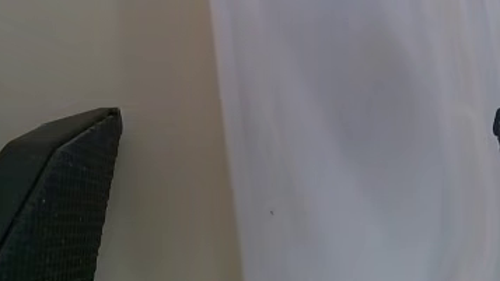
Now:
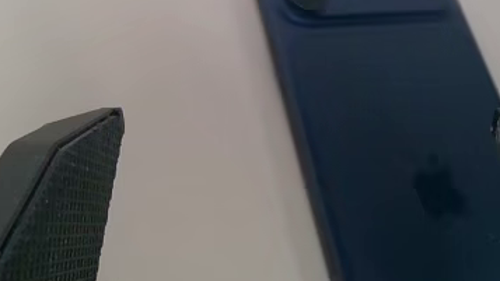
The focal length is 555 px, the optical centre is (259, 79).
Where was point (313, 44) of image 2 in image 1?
out of view
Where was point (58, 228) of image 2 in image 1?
on the gripper
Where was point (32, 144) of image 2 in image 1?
on the gripper
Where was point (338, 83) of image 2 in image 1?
out of view
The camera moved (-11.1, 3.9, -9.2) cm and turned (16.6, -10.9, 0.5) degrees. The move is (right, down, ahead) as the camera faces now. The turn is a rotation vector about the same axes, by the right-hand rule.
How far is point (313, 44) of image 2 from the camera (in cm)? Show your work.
Match in image 1: out of view, so can't triangulate
Estimated depth ~ 18.6 cm
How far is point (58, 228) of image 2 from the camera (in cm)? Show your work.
Match in image 1: it moves with the camera, so can't triangulate
Estimated depth ~ 7.2 cm
